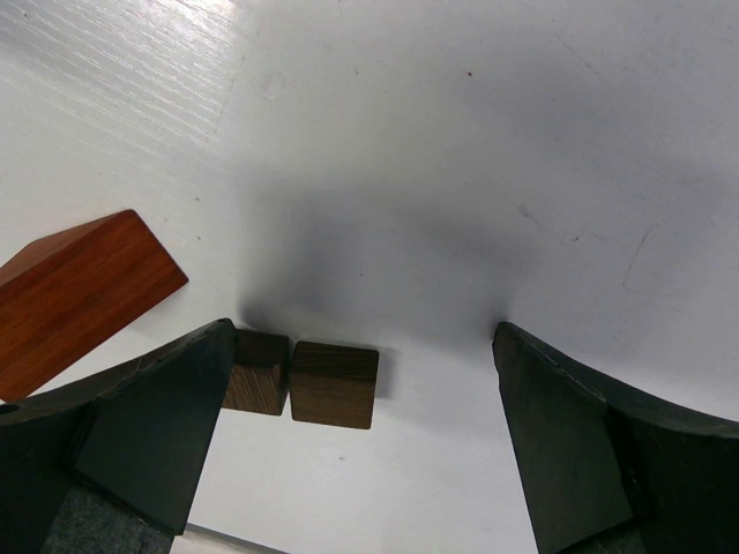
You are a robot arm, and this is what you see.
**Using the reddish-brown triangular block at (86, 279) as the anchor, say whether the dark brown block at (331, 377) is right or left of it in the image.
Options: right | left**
right

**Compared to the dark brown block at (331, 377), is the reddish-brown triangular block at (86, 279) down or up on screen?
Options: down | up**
up

